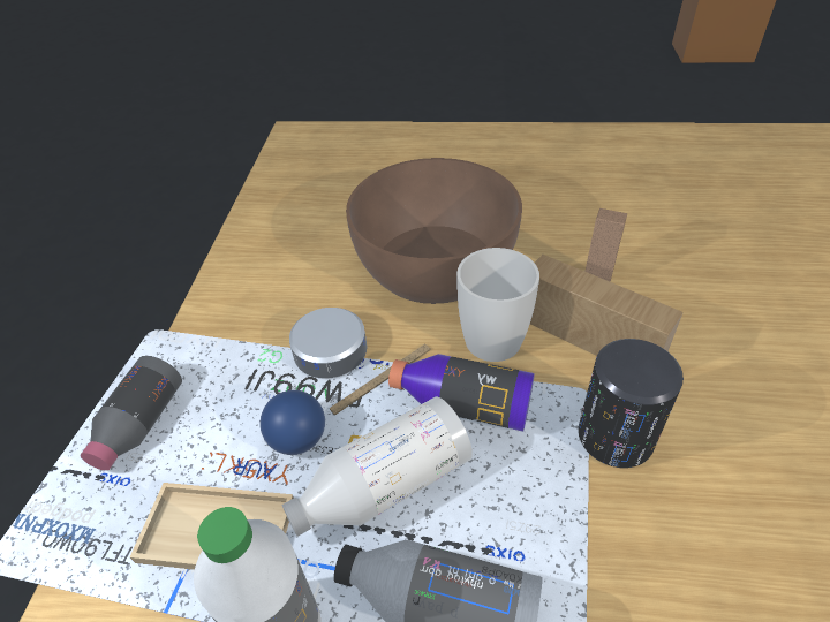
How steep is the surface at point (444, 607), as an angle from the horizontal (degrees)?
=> Roughly 36 deg
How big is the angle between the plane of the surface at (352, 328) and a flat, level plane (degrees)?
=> Roughly 0 deg
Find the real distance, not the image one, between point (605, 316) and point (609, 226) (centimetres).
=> Roughly 11.7 cm
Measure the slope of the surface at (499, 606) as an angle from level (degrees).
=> Roughly 15 deg
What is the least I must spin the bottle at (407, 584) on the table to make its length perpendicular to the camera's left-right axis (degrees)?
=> Roughly 71 deg
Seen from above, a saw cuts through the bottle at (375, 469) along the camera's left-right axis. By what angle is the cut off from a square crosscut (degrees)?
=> Roughly 60 deg
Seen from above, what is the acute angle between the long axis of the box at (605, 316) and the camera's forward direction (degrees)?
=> Roughly 50 deg
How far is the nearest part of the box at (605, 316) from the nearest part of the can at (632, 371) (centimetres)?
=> Roughly 5.0 cm
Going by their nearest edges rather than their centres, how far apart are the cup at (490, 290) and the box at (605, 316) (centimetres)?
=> Roughly 0.6 cm
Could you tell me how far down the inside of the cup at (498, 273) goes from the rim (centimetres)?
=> Roughly 10.1 cm
